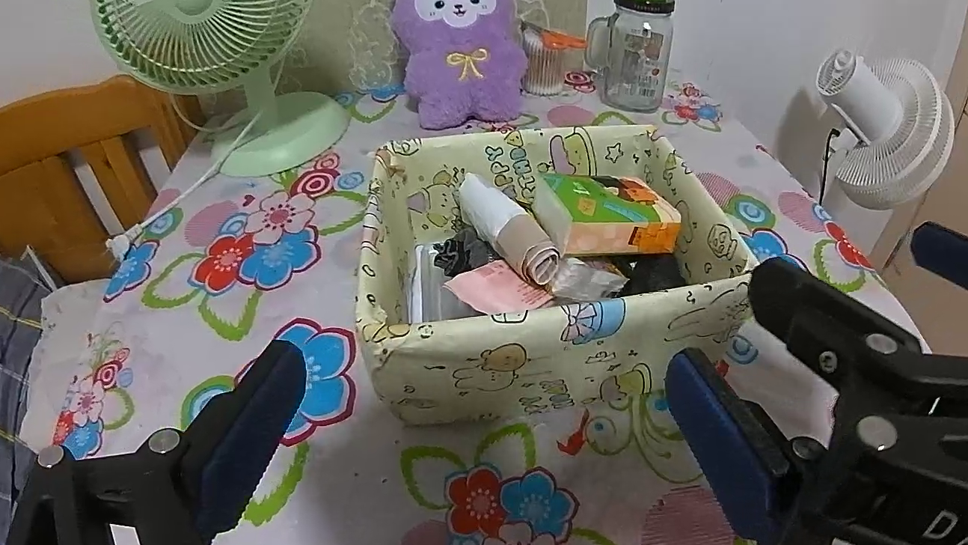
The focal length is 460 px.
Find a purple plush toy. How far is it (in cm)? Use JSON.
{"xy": [454, 12], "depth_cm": 46.7}
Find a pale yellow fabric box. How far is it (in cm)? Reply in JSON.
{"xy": [541, 360], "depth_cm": 19.7}
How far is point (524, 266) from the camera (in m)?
0.238
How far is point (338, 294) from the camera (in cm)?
32.7
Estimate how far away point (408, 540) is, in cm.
19.4
